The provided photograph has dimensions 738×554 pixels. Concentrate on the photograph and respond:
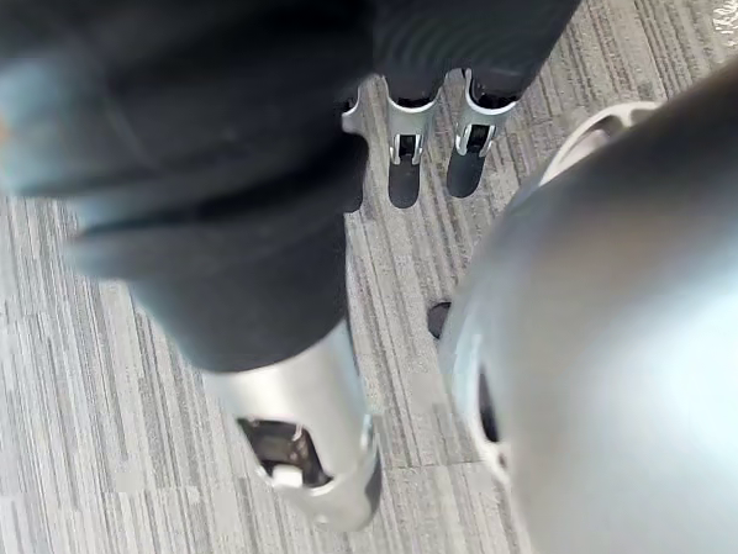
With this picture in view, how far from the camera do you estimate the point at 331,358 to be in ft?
0.173

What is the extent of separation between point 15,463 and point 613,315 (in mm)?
1665

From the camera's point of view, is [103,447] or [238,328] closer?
[238,328]

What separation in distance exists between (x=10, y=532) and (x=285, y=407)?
1.761 metres

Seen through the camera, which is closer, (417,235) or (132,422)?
(417,235)

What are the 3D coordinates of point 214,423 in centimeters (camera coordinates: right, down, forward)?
(-32.8, 31.1, 77.5)

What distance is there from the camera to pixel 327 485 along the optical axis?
0.059 m

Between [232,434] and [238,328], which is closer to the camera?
[238,328]

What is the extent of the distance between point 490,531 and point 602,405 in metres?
0.602

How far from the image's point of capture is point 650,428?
6.3 cm

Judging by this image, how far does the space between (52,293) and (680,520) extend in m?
1.376

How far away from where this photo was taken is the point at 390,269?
2.039ft

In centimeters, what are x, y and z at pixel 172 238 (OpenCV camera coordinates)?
(-2.2, -0.4, 4.1)

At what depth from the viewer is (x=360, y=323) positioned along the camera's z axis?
0.640 metres

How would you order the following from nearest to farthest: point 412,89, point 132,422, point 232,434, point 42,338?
point 412,89
point 232,434
point 132,422
point 42,338

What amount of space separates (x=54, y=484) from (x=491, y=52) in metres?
1.462

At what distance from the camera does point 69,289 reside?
101.3cm

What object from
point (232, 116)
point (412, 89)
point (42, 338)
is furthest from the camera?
point (42, 338)

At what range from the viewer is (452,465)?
1.855ft

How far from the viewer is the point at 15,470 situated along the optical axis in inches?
43.95

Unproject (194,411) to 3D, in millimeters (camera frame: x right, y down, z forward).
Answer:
(-382, 294, 800)

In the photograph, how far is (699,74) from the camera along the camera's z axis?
18.30 inches

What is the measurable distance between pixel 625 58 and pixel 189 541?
1.165 m
